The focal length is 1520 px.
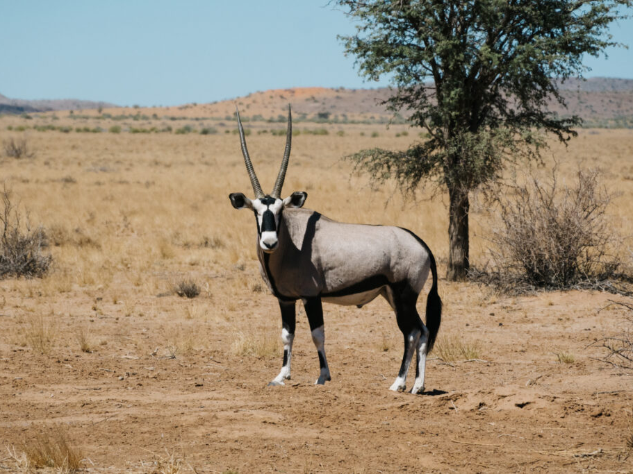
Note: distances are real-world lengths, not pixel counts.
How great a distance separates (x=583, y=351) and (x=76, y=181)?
152 ft

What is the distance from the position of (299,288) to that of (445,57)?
1361cm

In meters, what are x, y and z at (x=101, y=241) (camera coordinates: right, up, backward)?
(-5.35, -0.12, -37.81)

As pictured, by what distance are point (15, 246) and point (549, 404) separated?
17.9 m

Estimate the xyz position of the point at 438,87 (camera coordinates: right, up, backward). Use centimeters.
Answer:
(231, 282, -2862)

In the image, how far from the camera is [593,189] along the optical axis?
86.6 feet

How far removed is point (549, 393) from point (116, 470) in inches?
208

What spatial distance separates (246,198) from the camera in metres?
14.6

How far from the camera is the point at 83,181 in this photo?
63.5 meters

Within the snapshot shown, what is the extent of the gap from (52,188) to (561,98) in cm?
3111

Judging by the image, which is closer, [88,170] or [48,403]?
[48,403]

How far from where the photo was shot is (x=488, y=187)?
27.7 m

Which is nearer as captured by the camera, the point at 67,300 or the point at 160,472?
the point at 160,472

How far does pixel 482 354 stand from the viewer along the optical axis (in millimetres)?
19417

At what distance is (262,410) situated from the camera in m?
13.7

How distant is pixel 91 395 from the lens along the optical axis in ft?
49.8

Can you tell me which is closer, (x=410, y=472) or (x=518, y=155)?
(x=410, y=472)

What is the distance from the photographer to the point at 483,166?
2760cm

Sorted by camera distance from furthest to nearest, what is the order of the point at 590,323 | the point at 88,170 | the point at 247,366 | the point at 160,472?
1. the point at 88,170
2. the point at 590,323
3. the point at 247,366
4. the point at 160,472

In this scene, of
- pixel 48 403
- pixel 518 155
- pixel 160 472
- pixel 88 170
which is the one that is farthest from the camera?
pixel 88 170

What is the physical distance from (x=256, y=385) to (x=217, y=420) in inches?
113

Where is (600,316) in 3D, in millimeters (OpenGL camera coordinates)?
(4337, -1220, -23097)

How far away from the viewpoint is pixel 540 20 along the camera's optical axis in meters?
27.1
